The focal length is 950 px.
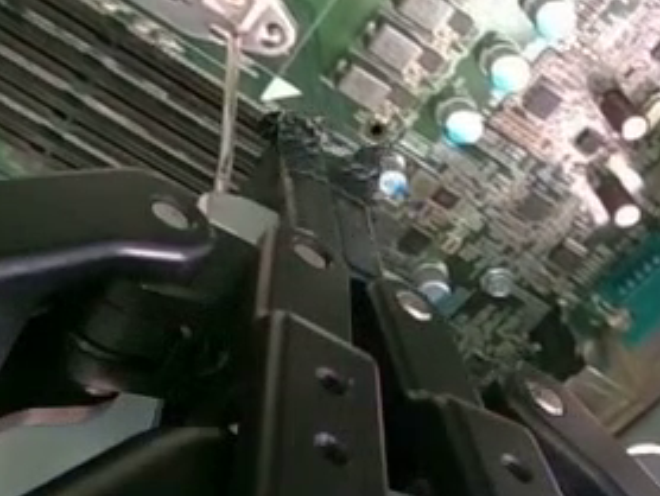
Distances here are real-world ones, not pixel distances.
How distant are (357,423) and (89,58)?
0.136 m

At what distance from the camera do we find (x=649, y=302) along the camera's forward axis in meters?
0.233

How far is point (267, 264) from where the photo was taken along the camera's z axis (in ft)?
0.373

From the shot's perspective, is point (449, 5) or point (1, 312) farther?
point (449, 5)

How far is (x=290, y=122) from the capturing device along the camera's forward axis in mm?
170

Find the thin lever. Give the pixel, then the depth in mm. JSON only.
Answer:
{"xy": [226, 115], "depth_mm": 204}

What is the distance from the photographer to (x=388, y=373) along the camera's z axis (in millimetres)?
111

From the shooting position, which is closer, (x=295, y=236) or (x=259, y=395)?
(x=259, y=395)

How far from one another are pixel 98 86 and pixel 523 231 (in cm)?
10.5

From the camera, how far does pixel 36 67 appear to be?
0.199 meters

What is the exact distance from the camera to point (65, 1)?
0.632 feet

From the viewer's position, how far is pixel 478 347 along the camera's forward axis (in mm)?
249

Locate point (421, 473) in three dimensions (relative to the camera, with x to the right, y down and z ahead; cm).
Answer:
(0.9, 2.3, 9.8)

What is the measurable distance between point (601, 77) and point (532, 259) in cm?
4.8

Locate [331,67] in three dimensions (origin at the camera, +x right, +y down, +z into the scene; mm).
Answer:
(0, -39, 206)

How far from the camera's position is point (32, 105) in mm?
204

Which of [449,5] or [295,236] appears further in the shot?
[449,5]

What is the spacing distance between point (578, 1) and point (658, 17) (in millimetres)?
18
